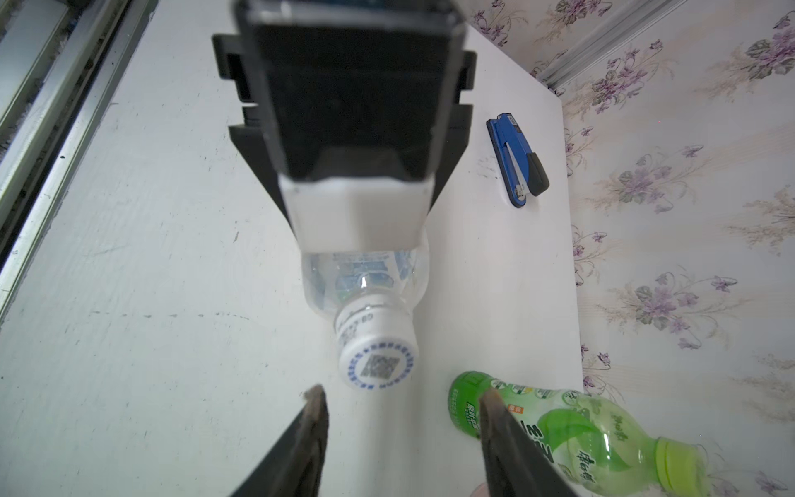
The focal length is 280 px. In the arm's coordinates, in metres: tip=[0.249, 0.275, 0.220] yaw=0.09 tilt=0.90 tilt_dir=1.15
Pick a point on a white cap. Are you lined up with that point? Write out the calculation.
White cap: at (379, 363)
Going straight down, the gripper lands at: (286, 359)
Error right in the image ≈ -0.007 m, after correcting for the viewing angle (in raw pixels, the point is right of the landing spot)
Error up in the image ≈ 0.013 m
Image right, in the arm's axes = (cos(yaw), sin(yaw)) = (cos(0.09), sin(0.09)) = (0.996, 0.090)
Image up, in the arm's axes = (-sin(yaw), cos(yaw)) = (-0.090, 0.996)
Move = error right × image right + error up × image up = -0.007 × (0.996, 0.090) + 0.013 × (-0.090, 0.996) = (-0.008, 0.012) m
Goal = tip + move = (0.249, 0.275) + (-0.008, 0.012) = (0.241, 0.287) m
Length of the move = √((-0.008)² + 0.012²) = 0.014 m
Lined up (within 0.02 m)? 0.014 < 0.02, so yes
